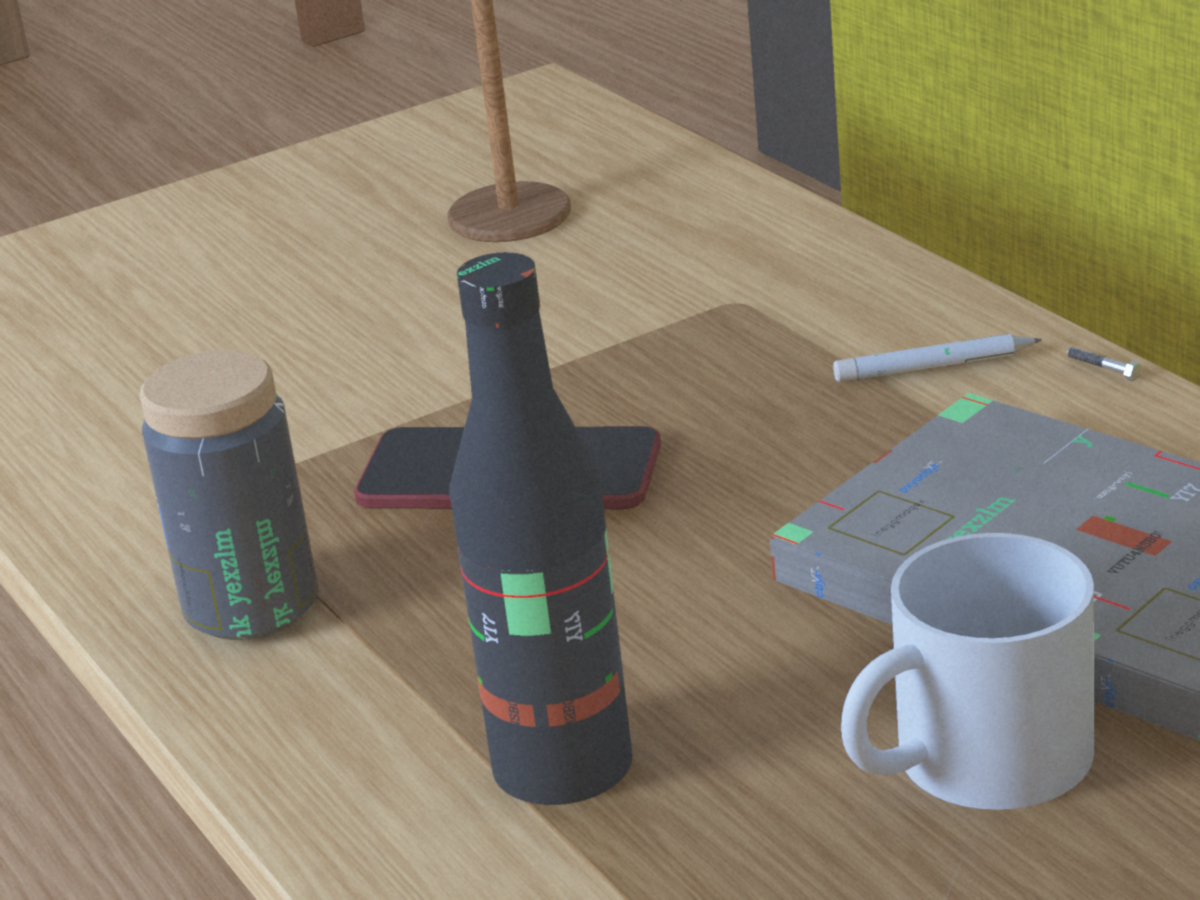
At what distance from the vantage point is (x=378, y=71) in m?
4.13

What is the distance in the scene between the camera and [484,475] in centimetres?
95.5

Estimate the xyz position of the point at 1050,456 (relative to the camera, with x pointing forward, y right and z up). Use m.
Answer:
(1.178, 0.214, -0.003)

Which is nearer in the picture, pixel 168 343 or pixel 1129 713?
pixel 1129 713

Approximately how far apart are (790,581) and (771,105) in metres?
2.52

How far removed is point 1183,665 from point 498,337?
1.054ft

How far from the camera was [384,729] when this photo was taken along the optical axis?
3.558ft

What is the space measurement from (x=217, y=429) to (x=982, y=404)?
1.257ft

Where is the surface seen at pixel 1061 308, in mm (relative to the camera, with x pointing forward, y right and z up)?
(1782, 332, 102)

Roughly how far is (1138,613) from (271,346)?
572mm

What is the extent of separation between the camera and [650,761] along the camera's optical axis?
3.415 feet

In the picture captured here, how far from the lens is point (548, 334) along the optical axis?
4.599 feet

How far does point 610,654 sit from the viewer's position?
100.4cm

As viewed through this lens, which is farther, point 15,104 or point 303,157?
point 15,104

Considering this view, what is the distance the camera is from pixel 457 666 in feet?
3.67

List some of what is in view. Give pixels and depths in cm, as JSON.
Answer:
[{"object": "jar", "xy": [228, 494], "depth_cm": 110.9}, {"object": "bottle", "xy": [534, 556], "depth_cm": 96.2}]

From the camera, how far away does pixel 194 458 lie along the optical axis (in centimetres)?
109.9
